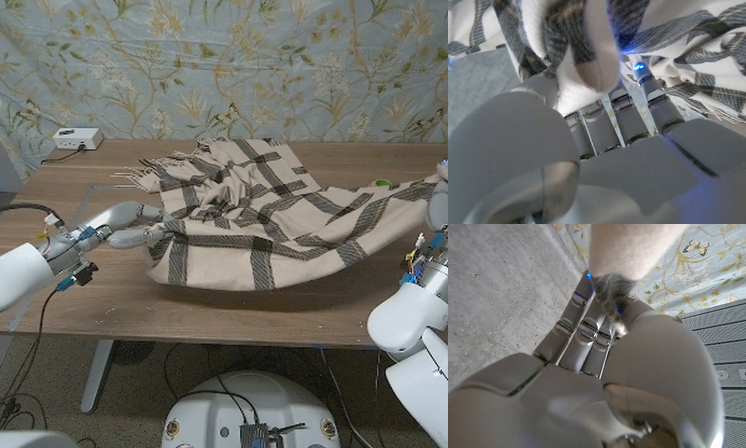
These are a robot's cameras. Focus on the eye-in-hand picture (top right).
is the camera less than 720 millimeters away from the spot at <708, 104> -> Yes.
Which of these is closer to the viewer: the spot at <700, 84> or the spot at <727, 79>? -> spot at <727, 79>
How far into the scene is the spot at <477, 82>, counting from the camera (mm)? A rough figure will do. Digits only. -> 911
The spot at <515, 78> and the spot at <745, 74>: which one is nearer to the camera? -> spot at <745, 74>
